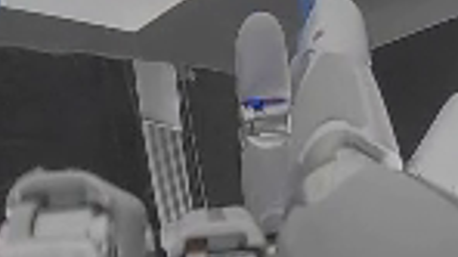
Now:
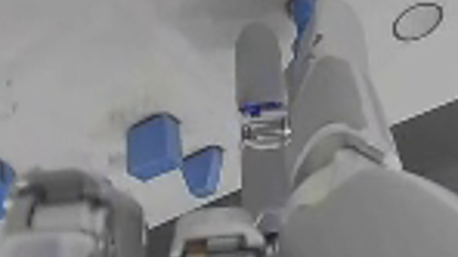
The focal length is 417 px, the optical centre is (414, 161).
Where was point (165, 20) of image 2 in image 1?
out of view
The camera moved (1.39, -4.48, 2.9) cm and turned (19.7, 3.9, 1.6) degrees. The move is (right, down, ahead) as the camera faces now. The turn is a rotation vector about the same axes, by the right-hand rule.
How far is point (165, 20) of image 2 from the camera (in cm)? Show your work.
Match in image 1: out of view, so can't triangulate
Estimated depth ≈ 12.2 cm
